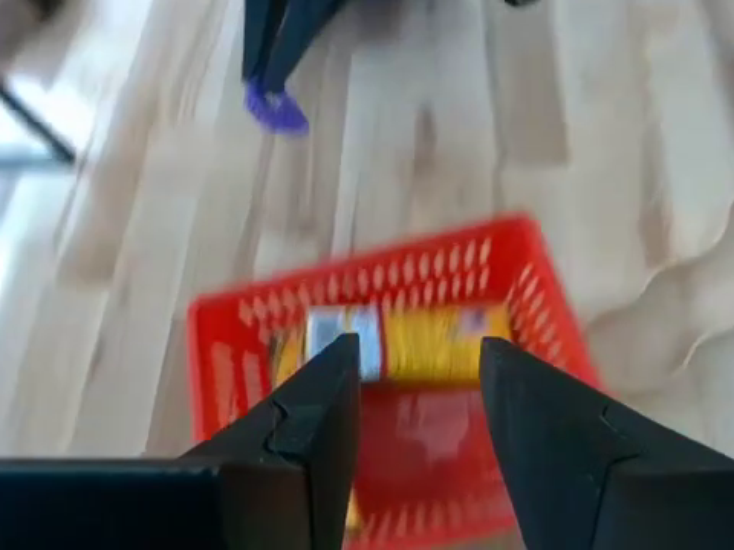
<question>is the camera less than 20 cm away from the surface at x=55, y=110
(yes/no)</question>
<answer>No</answer>
<question>is the camera less than 17 cm away from the surface at x=60, y=295
(yes/no)</question>
<answer>No</answer>
<question>is the camera less than 20 cm away from the surface at x=51, y=381
(yes/no)</question>
<answer>No</answer>
<question>is the camera less than 10 cm away from the surface at x=659, y=385
(yes/no)</question>
<answer>No</answer>
<question>is the camera less than 20 cm away from the surface at x=638, y=69
(yes/no)</question>
<answer>No</answer>
<question>is the camera less than 20 cm away from the surface at x=401, y=397
(yes/no)</question>
<answer>No</answer>
<question>What's the depth of the surface at x=227, y=402 in this frame?</question>
<answer>The surface at x=227, y=402 has a depth from the camera of 21.2 cm.</answer>
<question>how far the surface at x=227, y=402 from the surface at x=659, y=385</question>
<answer>The surface at x=227, y=402 and the surface at x=659, y=385 sit about 19.5 cm from each other.</answer>
